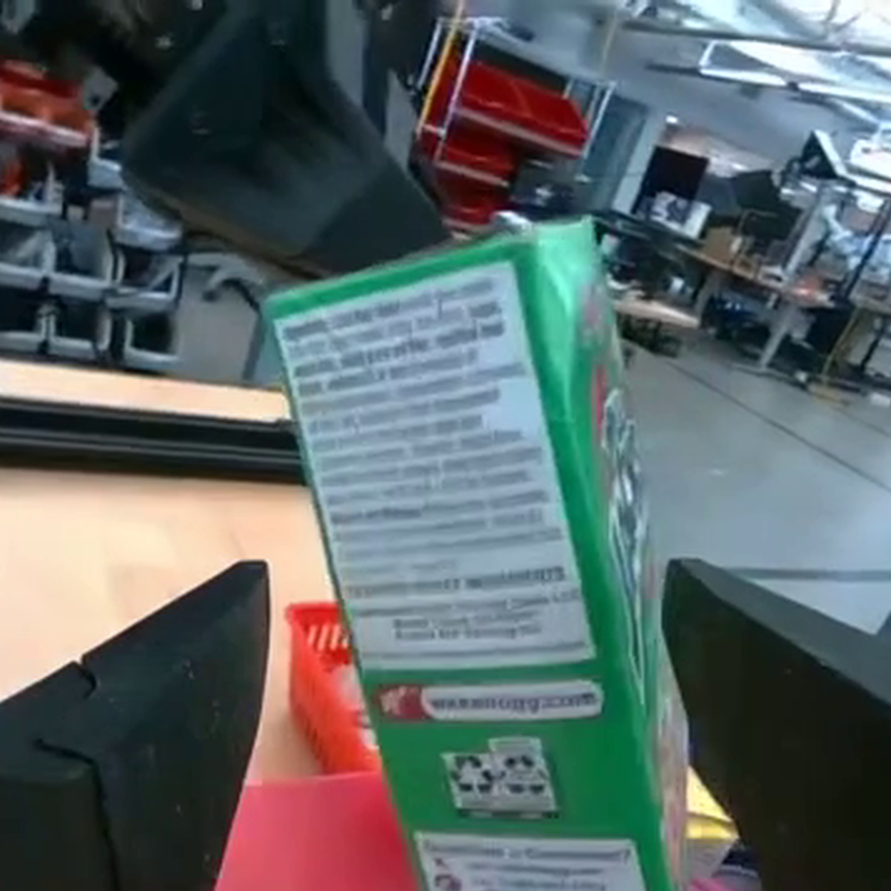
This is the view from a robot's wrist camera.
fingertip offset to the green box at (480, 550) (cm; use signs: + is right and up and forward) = (0.3, 0.4, 0.4)
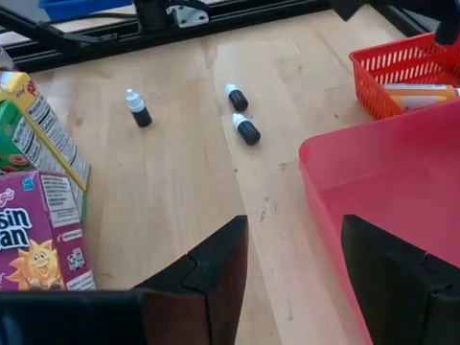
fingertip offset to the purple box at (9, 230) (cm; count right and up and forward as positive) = (-18.5, -5.4, 8.7)
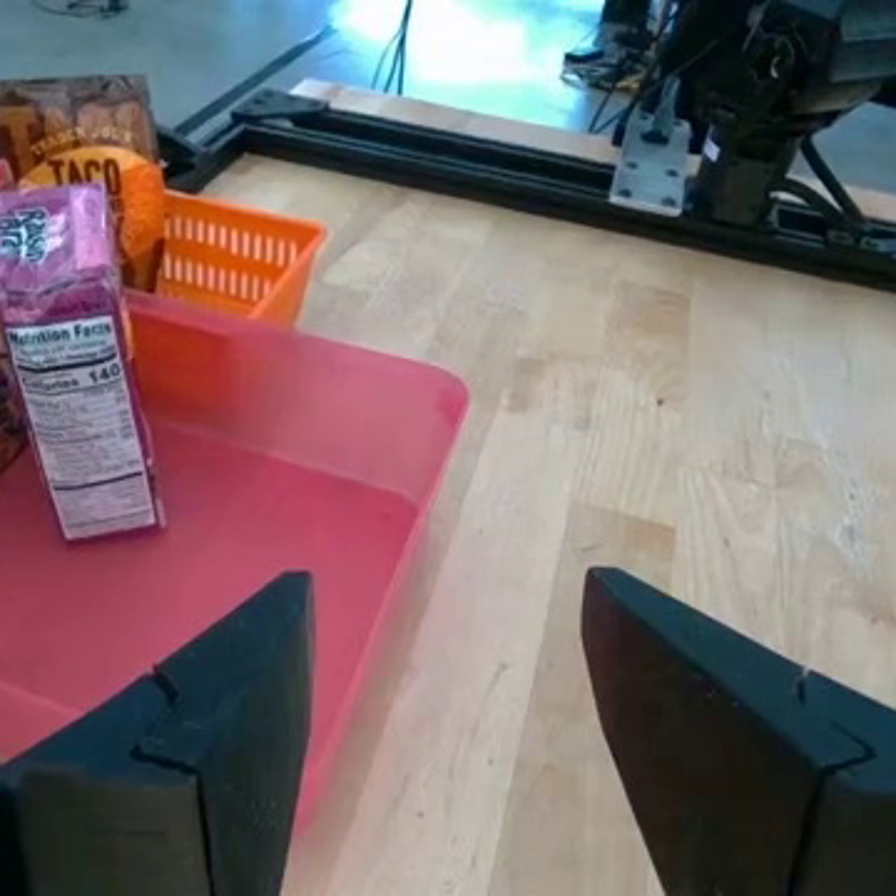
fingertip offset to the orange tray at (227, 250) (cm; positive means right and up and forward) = (-9.0, 1.0, 36.1)
